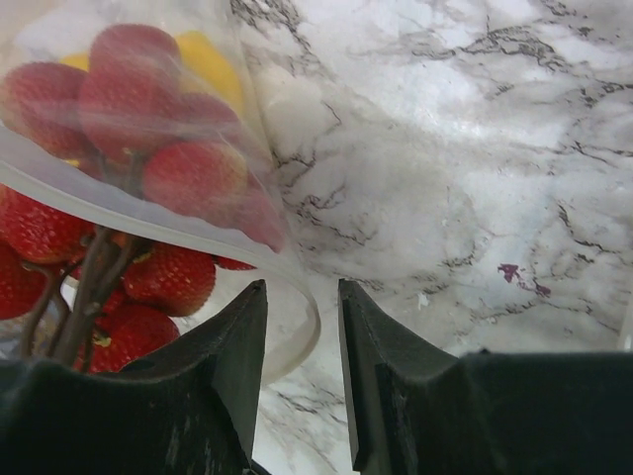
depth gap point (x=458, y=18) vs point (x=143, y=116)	5 cm
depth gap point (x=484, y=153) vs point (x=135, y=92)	5 cm
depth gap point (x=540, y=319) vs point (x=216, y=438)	11 cm
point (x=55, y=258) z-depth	14 cm
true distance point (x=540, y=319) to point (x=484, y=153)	8 cm
